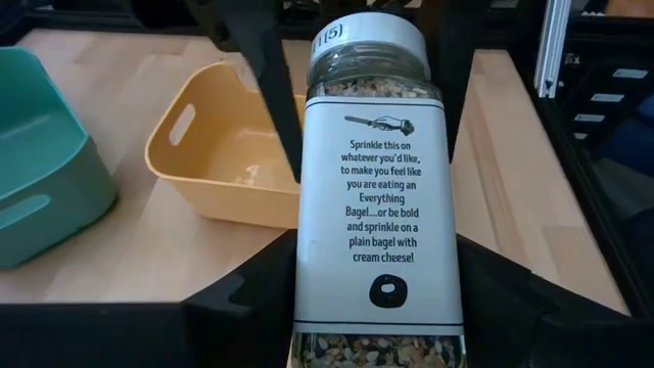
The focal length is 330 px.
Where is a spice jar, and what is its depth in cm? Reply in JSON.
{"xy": [380, 316], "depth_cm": 8.1}
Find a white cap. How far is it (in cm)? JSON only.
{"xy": [373, 27], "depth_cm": 10.7}
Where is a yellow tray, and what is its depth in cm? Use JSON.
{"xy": [215, 151], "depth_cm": 34.6}
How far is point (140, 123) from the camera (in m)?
0.384
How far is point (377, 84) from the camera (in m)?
0.101
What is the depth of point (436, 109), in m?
0.099
